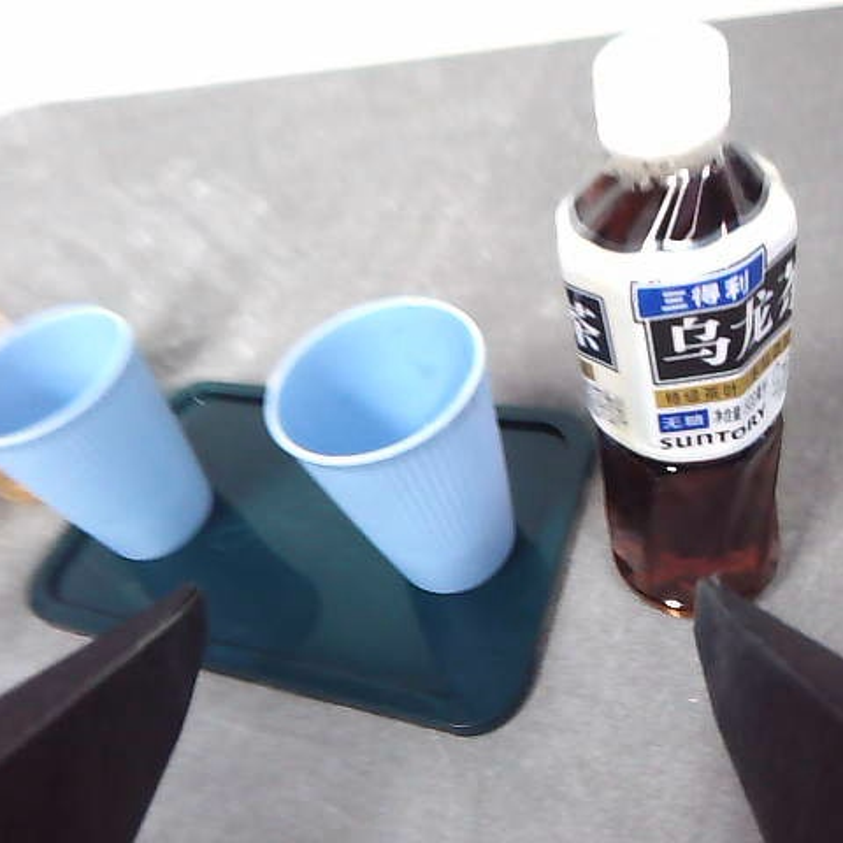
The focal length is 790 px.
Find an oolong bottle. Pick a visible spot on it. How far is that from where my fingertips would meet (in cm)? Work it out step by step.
Where the fingertips would meet: pixel (456, 609), depth ≈ 12.3 cm
Oolong bottle: pixel (678, 317), depth ≈ 19.7 cm
Ahead = object depth − fingertip depth = 19.7 − 12.3 = 7.4 cm
Right of the fingertips ≈ 5.6 cm
Down from the fingertips ≈ -5.5 cm
Straight-line distance = √(ahead² + right² + down²) = √(7.4² + 5.6² + (-5.5)²) = 10.8 cm
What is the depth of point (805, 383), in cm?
36.9
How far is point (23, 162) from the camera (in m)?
0.792
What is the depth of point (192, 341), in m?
0.519
